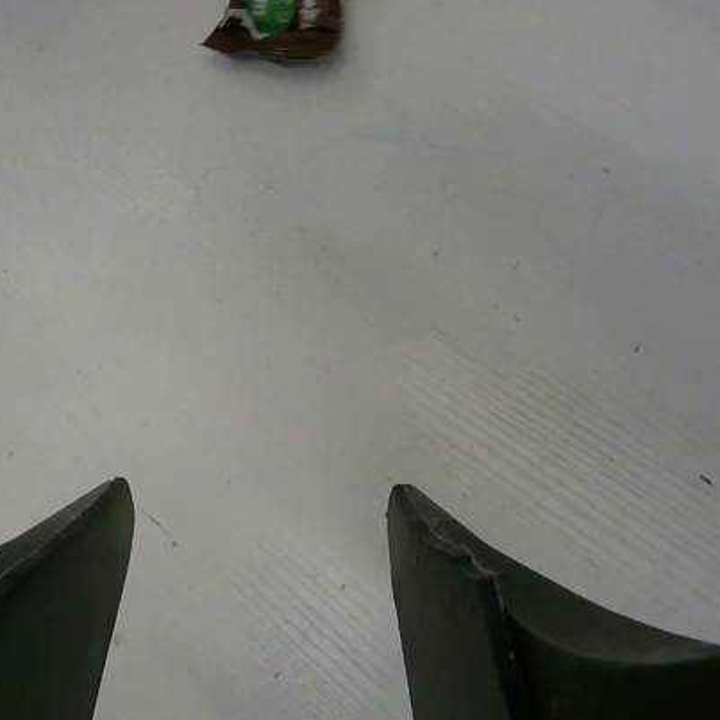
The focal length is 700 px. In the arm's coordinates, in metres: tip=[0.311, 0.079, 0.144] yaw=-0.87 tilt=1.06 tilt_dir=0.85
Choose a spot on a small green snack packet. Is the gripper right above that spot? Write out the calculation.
Small green snack packet: pixel (274, 20)
Spot straight below the gripper: (354, 514)
Error right in the picture ≈ -0.030 m
Error up in the picture ≈ 0.206 m
Picture right, in the arm's axes = (cos(yaw), sin(yaw)) = (cos(-0.87), sin(-0.87)) = (0.645, -0.764)
Picture up, in the arm's axes = (-sin(yaw), cos(yaw)) = (0.764, 0.645)
Move = error right · picture right + error up · picture up = -0.030 · (0.645, -0.764) + 0.206 · (0.764, 0.645) = (0.138, 0.156) m
Target = tip + move = (0.311, 0.079) + (0.138, 0.156) = (0.449, 0.235) m
Length of the move = √(0.138² + 0.156²) = 0.208 m
Lined up (within 0.02 m)? 0.208 ≥ 0.02, so no
